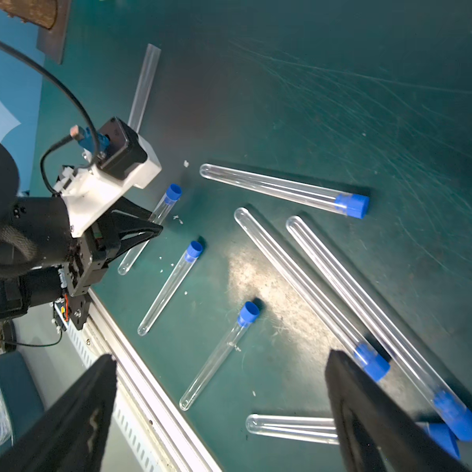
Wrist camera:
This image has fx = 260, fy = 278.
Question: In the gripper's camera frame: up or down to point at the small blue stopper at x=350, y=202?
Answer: Up

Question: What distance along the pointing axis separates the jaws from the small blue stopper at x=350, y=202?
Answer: Approximately 11 cm

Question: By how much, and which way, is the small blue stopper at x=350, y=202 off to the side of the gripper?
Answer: Right 10 cm

